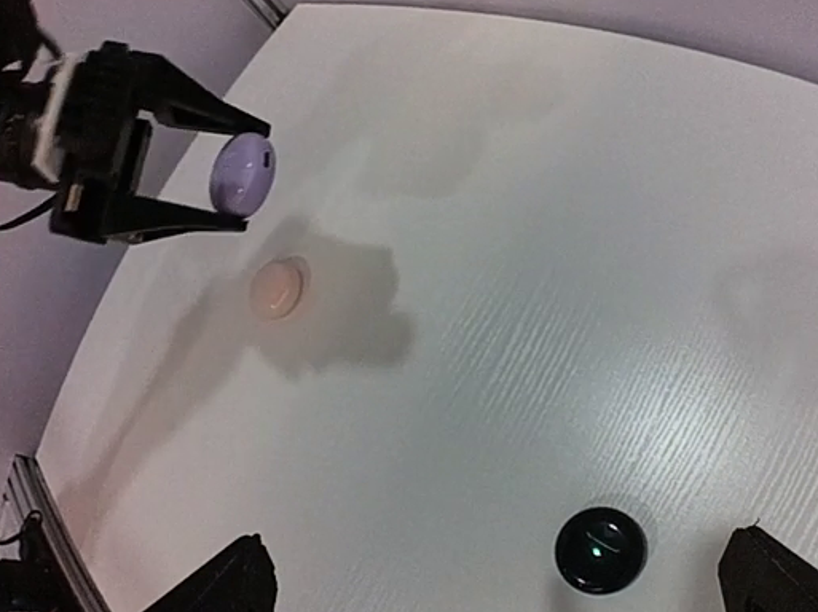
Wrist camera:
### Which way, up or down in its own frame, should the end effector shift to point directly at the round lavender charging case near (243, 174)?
Move the gripper up.

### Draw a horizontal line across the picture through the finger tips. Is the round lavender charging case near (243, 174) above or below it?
The round lavender charging case near (243, 174) appears above the finger tips in the picture.

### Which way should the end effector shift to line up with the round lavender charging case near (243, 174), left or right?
Confirmed: left.

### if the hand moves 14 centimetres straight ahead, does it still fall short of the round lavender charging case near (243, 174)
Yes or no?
Yes

